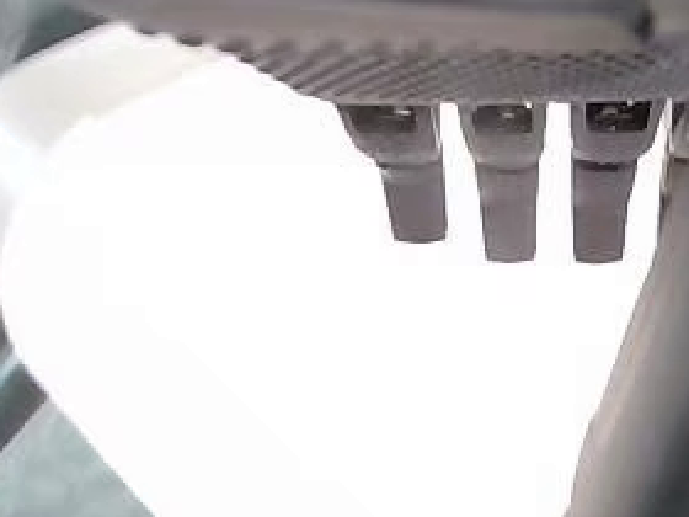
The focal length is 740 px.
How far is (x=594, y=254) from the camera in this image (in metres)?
0.176

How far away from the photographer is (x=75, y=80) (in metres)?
0.213

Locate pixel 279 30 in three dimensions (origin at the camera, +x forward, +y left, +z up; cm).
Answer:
(7.2, 0.5, 2.1)

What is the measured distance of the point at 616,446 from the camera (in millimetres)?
69

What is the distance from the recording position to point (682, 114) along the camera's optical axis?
0.396 feet

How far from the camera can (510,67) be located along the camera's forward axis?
7.4cm

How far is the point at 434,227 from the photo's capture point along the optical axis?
0.568 feet

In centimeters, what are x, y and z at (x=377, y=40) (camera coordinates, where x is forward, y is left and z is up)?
(7.1, -0.3, 2.0)

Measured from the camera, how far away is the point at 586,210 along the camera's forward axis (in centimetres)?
16.7

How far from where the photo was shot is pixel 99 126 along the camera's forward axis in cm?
20.7

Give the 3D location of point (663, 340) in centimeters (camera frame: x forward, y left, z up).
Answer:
(6.1, -2.8, -0.7)

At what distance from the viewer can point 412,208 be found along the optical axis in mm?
168
